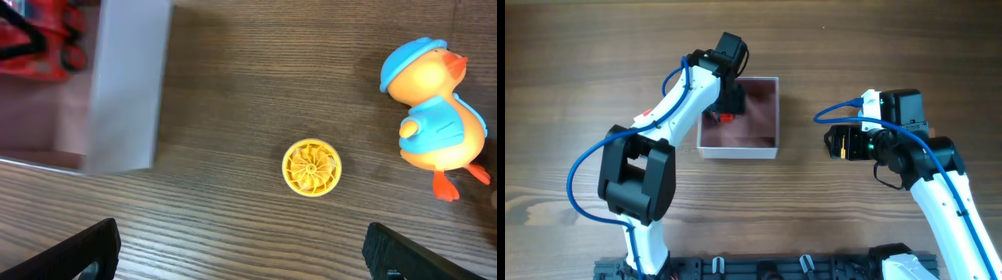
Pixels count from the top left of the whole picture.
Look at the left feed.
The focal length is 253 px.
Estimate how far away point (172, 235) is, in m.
0.276
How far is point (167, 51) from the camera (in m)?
0.287
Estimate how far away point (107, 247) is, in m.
0.086
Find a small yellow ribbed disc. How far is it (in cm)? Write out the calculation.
Location: (310, 166)
Edges: (282, 167), (341, 167)
Size in the image = 341 - 282 = 59 px
Physical size: about 5.1 cm
Distance = focal length * physical size / size in the image = 253 * 5.1 / 59 = 21.9 cm
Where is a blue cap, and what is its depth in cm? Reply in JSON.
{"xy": [405, 59], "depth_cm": 19.2}
